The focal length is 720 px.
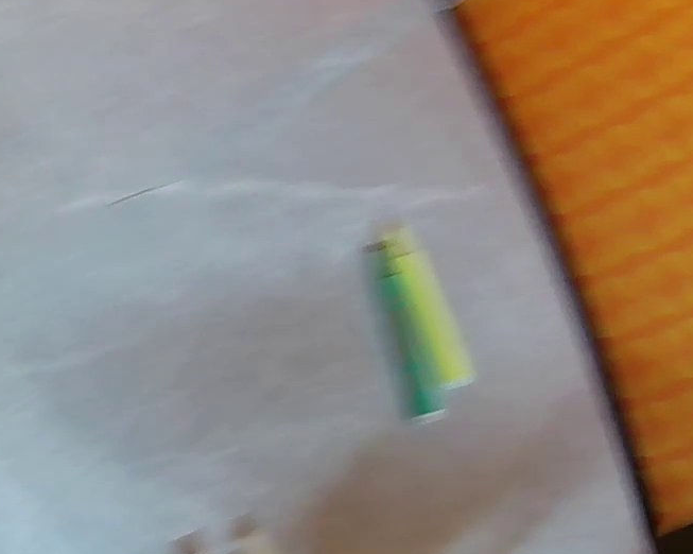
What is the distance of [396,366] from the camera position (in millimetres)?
455

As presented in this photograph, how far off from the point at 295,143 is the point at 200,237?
0.398 ft

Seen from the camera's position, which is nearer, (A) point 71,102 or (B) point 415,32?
(A) point 71,102

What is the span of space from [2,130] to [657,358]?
27.41 inches

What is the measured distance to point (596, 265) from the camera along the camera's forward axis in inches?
30.44

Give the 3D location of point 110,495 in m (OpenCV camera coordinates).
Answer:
(-0.097, 0.092, 0.279)

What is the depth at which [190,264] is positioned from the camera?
1.172 feet

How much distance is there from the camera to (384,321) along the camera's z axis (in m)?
0.463

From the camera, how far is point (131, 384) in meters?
0.306

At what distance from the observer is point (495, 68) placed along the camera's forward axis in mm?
810

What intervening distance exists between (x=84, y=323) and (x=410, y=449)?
0.736 feet

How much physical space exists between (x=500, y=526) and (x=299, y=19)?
40.5 cm

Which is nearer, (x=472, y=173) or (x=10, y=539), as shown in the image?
(x=10, y=539)

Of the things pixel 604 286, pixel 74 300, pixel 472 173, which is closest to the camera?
pixel 74 300

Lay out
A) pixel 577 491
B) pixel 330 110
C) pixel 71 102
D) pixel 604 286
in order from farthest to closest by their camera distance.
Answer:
1. pixel 604 286
2. pixel 577 491
3. pixel 330 110
4. pixel 71 102

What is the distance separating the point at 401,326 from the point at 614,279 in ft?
1.322

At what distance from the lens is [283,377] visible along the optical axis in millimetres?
379

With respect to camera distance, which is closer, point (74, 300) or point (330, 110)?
point (74, 300)

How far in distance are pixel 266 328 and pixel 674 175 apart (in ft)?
1.734

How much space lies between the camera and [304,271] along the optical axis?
1.379ft

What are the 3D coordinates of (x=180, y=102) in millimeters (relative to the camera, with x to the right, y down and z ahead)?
(-94, -100, 394)

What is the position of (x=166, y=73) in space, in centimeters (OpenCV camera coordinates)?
(-10.3, -11.8, 39.3)

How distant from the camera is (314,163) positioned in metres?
0.468
